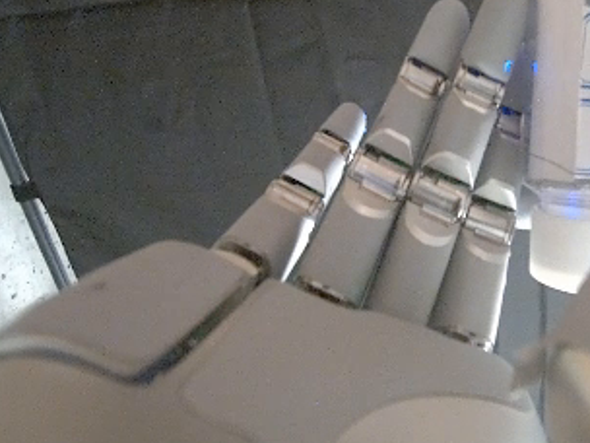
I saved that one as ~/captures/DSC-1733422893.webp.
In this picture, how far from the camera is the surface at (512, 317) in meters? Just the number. 0.647
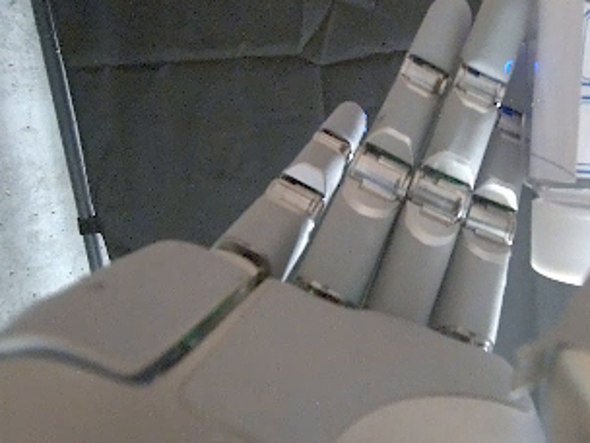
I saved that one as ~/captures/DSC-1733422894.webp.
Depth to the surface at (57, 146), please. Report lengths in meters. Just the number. 0.778
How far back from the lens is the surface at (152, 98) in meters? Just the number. 0.708
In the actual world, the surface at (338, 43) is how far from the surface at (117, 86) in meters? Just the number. 0.332
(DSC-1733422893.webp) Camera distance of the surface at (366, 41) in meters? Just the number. 0.572
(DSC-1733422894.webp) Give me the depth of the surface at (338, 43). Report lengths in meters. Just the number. 0.591
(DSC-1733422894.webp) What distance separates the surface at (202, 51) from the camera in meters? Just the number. 0.664
